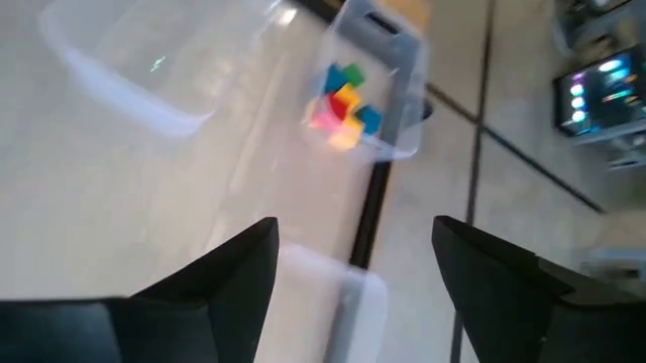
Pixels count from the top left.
Measured from the camera, is the spot at pixel <559, 133> farther than the spot at pixel <415, 294>?
Yes.
What's the depth of the spot at pixel <29, 237> in this frame? [centimeters] Leave out the unit.
28
Compared with the spot at pixel <305, 97>, is the spot at pixel <619, 38> farther from the camera?
Yes.
What's the distance from my viewpoint to the spot at pixel <457, 136>? [centimeters] Leave out the unit.
193
How far does the camera sit from the spot at pixel <412, 285>? [centimeters] Leave out the unit.
153
